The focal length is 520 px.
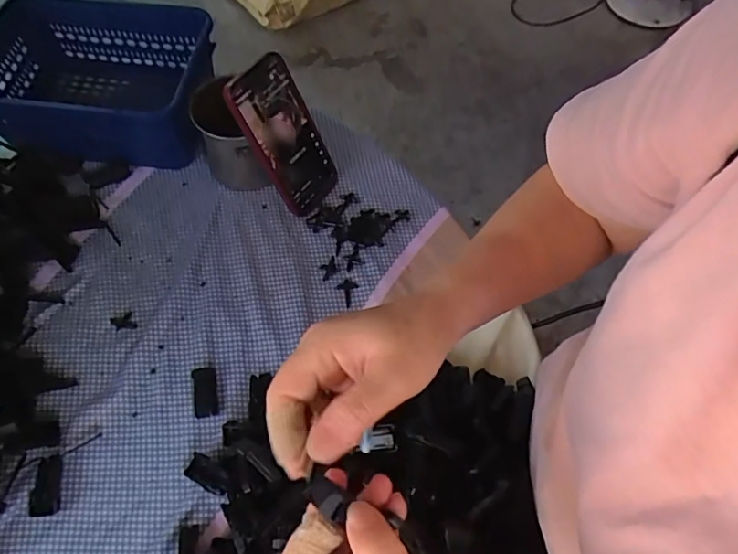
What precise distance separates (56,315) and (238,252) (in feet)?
0.62

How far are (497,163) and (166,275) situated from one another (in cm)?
139.1

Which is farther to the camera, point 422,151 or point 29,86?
point 422,151

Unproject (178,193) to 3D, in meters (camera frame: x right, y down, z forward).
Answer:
(-0.221, -0.097, 0.608)

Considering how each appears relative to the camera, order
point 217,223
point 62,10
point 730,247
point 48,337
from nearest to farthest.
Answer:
point 730,247
point 48,337
point 217,223
point 62,10

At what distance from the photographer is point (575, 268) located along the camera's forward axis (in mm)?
379

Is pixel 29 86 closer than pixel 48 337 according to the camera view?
No

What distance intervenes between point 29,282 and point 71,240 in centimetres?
5.8

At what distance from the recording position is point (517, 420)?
1.484ft

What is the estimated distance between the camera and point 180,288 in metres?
0.54

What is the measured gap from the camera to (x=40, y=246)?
0.54m

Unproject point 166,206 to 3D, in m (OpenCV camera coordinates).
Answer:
(-0.231, -0.081, 0.596)

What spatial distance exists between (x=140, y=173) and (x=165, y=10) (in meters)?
0.20

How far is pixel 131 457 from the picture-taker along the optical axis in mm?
463

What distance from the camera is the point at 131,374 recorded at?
1.634ft

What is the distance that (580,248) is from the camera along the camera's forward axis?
1.220 ft

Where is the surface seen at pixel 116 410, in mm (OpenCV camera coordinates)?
(-233, 123, 482)

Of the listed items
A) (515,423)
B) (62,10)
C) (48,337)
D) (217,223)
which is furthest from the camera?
(62,10)

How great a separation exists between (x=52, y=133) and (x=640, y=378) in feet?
2.02

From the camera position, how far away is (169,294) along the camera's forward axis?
1.769 feet

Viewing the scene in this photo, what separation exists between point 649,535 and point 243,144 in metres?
0.48

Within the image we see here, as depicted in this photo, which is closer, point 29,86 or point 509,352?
point 509,352

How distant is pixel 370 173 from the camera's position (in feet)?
2.10
